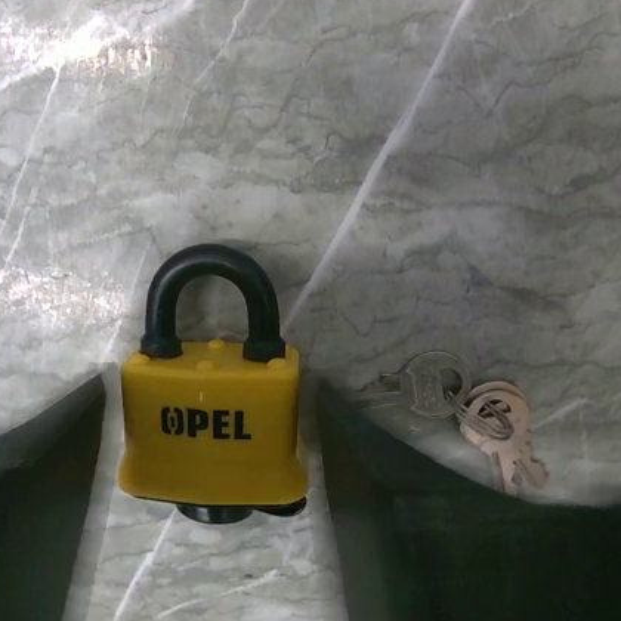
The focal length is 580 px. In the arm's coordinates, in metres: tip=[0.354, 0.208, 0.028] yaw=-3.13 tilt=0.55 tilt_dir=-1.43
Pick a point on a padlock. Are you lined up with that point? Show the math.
Padlock: at (213, 448)
Spot straight below the gripper: (208, 383)
Gap right in the image ~ 0.002 m
Gap up in the image ~ -0.011 m
Image right, in the arm's axes = (cos(yaw), sin(yaw)) = (cos(-3.13), sin(-3.13)) = (-1.000, -0.012)
Image up, in the arm's axes = (-sin(yaw), cos(yaw)) = (0.012, -1.000)
Move = gap right * image right + gap up * image up = 0.002 * (-1.000, -0.012) + (-0.011) * (0.012, -1.000) = (-0.002, 0.011) m
Goal = tip + move = (0.354, 0.208) + (-0.002, 0.011) = (0.352, 0.219) m
Length of the move = sqrt((-0.002)**2 + 0.011**2) = 0.011 m
Lined up (within 0.02 m)? 0.011 < 0.02, so yes
